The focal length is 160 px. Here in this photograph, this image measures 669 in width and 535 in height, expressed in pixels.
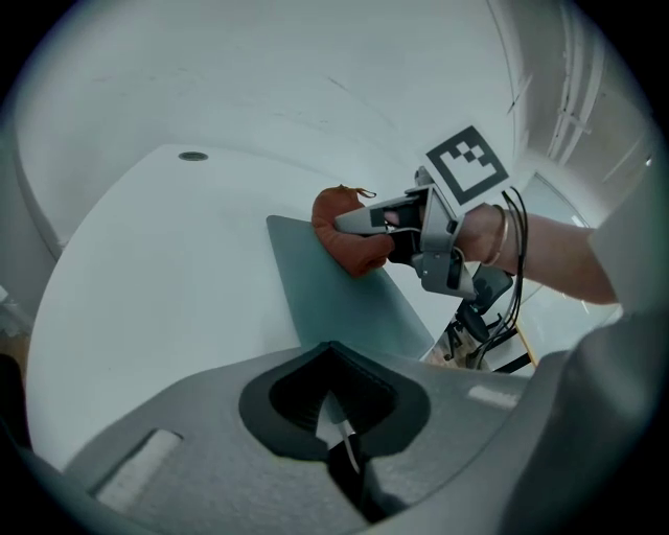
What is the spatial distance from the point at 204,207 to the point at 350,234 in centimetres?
19.7

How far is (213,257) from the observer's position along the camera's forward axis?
0.133 meters

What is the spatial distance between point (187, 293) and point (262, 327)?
2.72 inches

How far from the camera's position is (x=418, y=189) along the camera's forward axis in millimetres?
127

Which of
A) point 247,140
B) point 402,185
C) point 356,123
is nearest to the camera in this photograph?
point 247,140

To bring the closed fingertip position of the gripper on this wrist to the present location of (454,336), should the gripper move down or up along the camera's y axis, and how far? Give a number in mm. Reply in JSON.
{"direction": "down", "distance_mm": 761}

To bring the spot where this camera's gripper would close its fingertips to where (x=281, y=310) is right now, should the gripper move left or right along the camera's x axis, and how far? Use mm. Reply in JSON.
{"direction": "left", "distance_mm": 54}

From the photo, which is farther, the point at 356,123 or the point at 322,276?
the point at 356,123

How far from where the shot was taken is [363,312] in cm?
16.0

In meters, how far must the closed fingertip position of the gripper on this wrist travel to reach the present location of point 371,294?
0.092

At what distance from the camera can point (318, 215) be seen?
212 millimetres

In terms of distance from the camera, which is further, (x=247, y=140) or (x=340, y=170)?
(x=340, y=170)

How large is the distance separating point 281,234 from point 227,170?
0.232m

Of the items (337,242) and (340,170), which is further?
(340,170)

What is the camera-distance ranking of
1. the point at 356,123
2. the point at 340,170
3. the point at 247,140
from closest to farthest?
the point at 247,140
the point at 356,123
the point at 340,170

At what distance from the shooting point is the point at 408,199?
13.6 cm

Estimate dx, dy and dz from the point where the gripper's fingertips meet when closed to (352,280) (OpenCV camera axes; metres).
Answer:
(0.015, -0.034, 0.082)

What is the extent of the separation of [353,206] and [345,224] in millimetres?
32

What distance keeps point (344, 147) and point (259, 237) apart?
552mm

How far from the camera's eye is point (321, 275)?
171mm

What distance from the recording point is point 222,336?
0.095 metres

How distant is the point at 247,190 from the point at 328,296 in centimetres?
23.4

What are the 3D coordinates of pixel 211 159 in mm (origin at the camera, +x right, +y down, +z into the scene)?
(-280, -243, 267)

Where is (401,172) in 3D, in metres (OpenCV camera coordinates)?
(0.361, -0.489, 0.729)

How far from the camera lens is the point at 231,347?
0.094 m

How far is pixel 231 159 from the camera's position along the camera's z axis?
30.9cm

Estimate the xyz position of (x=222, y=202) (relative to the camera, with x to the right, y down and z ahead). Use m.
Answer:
(-0.161, -0.091, 0.191)
